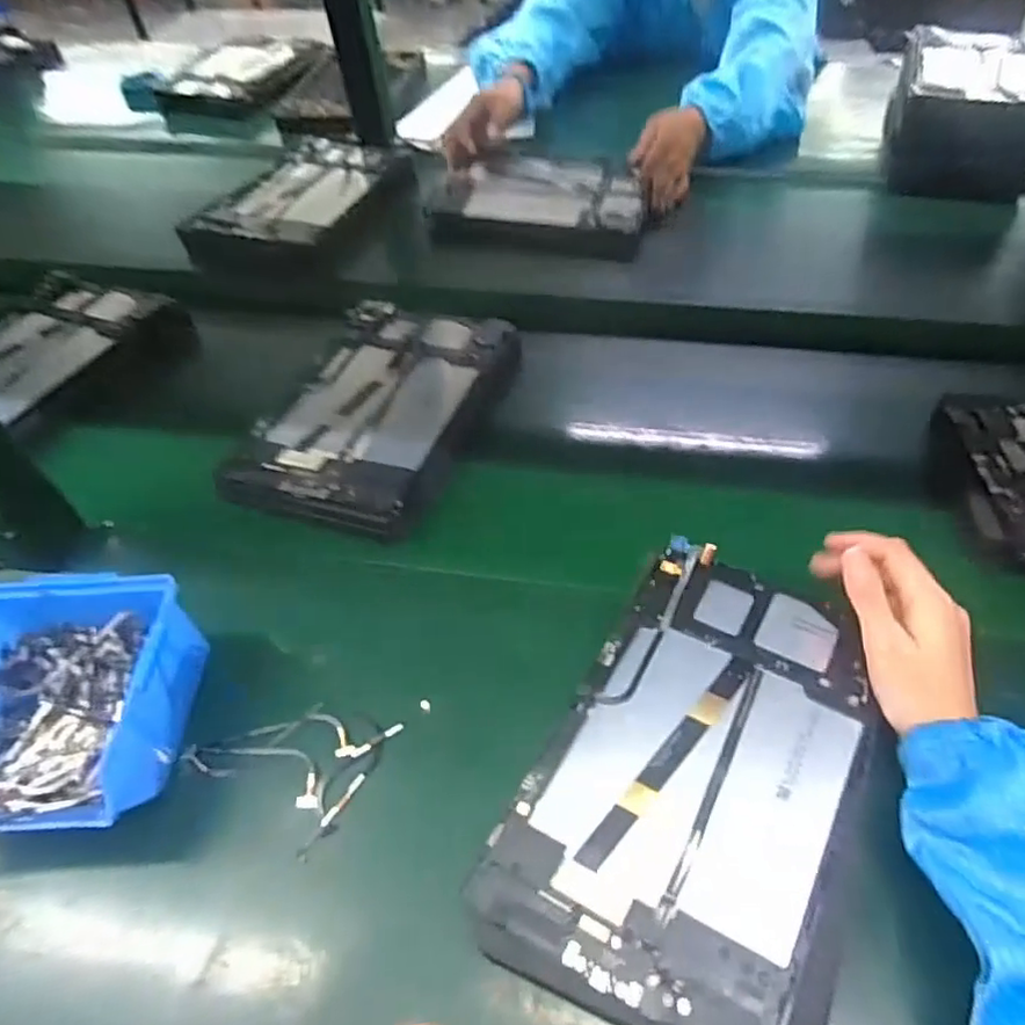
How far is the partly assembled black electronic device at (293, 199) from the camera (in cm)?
84.0
